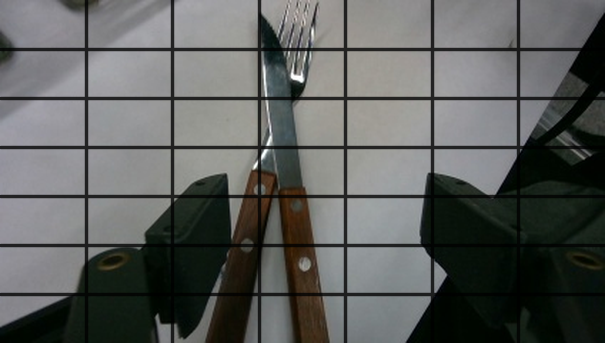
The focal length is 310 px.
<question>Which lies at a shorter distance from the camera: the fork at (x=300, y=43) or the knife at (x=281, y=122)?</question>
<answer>knife</answer>
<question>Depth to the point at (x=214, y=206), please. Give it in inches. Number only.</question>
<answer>3.4</answer>
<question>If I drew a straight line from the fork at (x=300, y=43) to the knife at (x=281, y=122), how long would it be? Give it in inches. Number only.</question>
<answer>2.4</answer>
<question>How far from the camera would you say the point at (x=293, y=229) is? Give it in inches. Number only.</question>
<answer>5.8</answer>
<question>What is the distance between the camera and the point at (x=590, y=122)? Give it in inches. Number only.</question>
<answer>48.3</answer>
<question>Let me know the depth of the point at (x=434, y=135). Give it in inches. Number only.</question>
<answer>7.5</answer>
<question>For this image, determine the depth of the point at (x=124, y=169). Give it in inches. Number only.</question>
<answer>5.9</answer>
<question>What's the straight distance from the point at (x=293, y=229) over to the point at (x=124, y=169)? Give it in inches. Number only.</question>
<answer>3.4</answer>
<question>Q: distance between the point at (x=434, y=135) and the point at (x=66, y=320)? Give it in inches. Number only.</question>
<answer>7.5</answer>
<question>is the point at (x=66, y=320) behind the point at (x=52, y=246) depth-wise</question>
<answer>no</answer>
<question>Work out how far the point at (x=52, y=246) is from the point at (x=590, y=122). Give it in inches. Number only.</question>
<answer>66.2</answer>
